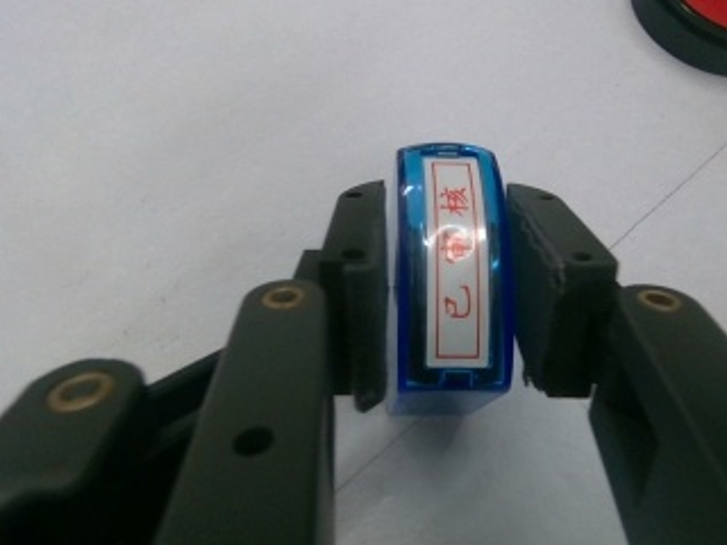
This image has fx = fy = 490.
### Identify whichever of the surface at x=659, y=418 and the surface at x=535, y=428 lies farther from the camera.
the surface at x=535, y=428

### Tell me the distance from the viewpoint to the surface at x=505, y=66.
16.2 centimetres

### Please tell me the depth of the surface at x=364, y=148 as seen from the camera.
15.3 centimetres

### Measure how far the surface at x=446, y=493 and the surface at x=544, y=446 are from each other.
2.8 centimetres

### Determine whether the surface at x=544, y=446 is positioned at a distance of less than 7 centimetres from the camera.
no

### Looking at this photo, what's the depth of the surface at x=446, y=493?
11.9 centimetres

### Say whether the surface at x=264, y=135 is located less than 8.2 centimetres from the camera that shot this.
no

